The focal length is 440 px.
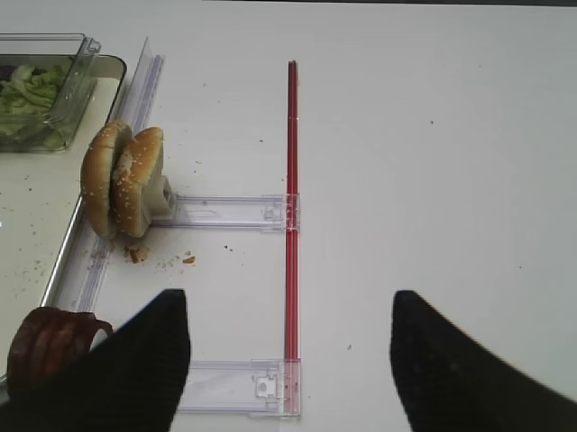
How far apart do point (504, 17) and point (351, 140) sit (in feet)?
1.090

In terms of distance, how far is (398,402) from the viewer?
12.29 inches

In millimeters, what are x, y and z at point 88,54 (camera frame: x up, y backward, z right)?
(162, -484, -220)

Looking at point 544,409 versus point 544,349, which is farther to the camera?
point 544,349

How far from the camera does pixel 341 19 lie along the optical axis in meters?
0.602

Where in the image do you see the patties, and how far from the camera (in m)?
(50, 346), 0.263 m

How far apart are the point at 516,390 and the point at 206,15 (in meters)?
0.618

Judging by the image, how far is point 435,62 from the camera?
1.799ft

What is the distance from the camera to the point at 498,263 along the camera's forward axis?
15.01 inches

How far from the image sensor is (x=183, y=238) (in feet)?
1.277

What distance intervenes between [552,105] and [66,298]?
53.2 cm

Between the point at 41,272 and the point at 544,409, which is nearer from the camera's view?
the point at 544,409

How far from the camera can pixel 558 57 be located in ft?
1.837

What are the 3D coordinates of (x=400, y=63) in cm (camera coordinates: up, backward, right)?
(17.2, -54.6, 13.6)

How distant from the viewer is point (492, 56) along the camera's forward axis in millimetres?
558

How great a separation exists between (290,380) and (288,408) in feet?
0.060

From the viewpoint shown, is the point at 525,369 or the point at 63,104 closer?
the point at 525,369

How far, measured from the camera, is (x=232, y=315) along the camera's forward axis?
348 mm
